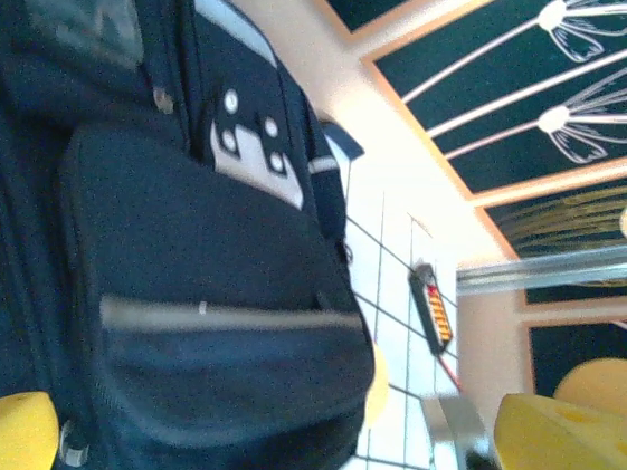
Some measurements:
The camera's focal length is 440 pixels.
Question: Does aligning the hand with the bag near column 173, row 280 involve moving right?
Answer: No.

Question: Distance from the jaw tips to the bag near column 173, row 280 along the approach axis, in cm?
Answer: 11.6 centimeters ahead.

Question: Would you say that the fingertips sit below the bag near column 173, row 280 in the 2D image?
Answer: Yes.

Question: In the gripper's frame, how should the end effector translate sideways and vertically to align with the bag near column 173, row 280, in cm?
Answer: The gripper should go 4.7 centimeters to the left and 3.3 centimeters down.

